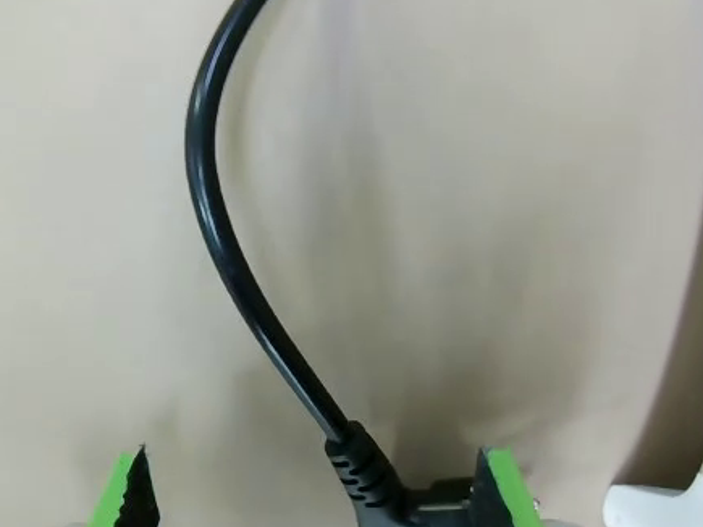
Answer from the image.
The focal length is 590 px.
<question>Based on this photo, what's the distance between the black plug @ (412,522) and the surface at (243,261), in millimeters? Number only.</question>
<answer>85</answer>
